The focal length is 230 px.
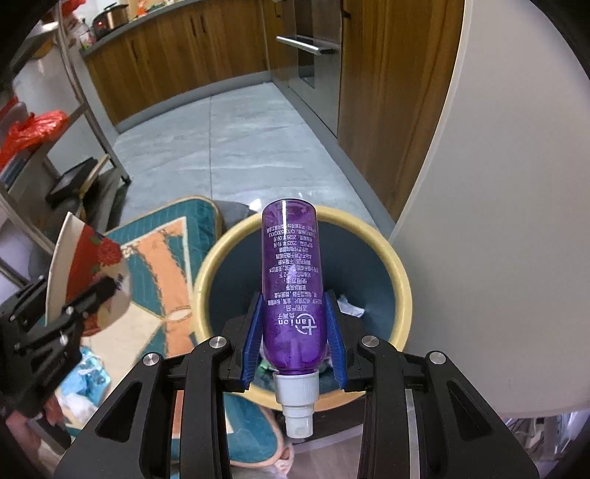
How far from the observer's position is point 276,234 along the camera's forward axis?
0.380ft

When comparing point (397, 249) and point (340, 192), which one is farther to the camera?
point (340, 192)

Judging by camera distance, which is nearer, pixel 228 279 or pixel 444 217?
pixel 444 217

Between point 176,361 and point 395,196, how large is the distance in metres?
0.493

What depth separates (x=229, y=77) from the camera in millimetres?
1185

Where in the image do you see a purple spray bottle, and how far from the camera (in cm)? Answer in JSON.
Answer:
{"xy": [291, 280], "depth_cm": 10.5}

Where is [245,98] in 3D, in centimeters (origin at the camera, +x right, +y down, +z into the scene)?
(-30.6, -89.4, 116.3)

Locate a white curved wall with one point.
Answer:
(498, 221)

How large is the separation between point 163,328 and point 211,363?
0.260 m

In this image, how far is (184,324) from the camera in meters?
0.260

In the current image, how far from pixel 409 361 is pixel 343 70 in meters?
0.625

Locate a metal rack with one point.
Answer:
[85, 111]

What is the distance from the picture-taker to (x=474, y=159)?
137mm

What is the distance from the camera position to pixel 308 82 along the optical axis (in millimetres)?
699

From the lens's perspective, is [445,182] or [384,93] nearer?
[445,182]

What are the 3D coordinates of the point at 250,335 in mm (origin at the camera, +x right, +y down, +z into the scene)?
(-18, 36, 83)

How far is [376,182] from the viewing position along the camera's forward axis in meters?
0.521

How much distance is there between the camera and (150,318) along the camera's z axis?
267 mm

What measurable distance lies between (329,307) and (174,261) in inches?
11.33

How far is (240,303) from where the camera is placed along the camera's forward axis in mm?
353

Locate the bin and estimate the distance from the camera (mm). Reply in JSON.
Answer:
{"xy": [400, 280], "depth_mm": 248}
